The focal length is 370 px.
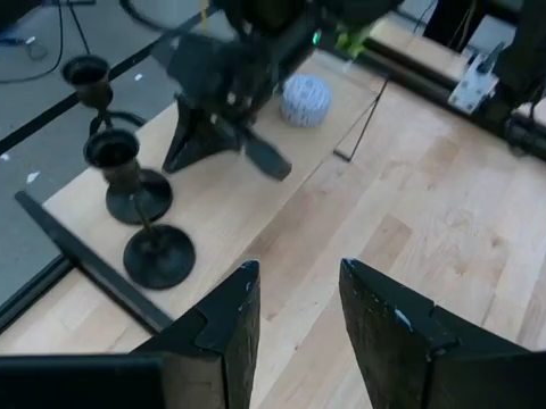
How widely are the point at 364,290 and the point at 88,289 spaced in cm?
48.1

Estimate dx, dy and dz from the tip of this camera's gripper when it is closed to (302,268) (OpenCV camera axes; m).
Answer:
(0.034, 0.072, 0.417)

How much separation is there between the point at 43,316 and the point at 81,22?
7.028 feet

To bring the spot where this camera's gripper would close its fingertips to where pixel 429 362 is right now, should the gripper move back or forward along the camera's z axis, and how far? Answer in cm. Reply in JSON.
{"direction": "back", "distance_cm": 5.0}

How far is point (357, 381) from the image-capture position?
45.7 cm

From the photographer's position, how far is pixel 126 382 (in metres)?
0.035

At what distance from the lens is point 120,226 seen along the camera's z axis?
14.53 inches

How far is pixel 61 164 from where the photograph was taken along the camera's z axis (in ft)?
5.077

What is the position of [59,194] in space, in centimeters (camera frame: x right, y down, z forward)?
(-22.5, -1.0, 38.0)

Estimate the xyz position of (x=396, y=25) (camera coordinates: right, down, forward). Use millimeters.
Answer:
(278, -405, 838)

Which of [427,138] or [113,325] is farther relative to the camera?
[427,138]

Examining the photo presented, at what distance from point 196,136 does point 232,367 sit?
12.94 inches

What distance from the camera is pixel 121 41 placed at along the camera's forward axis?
6.583 feet

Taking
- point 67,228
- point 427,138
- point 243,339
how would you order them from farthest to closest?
1. point 427,138
2. point 67,228
3. point 243,339

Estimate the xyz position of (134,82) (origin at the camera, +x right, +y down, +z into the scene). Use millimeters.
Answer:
(-701, -619, 1847)

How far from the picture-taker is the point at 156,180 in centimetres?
38.9

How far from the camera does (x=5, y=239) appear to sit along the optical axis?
1.352 meters

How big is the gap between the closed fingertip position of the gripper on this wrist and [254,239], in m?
0.272

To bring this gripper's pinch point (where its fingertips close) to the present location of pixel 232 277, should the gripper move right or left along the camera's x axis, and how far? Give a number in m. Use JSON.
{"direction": "left", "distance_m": 0.017}

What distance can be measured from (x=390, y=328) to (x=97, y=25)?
2.457m

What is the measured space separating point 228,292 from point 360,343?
0.035m

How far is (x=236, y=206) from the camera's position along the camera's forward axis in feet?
1.303

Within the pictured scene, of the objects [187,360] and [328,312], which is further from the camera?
[328,312]

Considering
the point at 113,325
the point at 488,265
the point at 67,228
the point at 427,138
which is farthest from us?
the point at 427,138

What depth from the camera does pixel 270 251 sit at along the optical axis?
53.4 centimetres

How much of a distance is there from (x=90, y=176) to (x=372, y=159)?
44.9cm

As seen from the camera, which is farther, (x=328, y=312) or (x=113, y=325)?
(x=328, y=312)
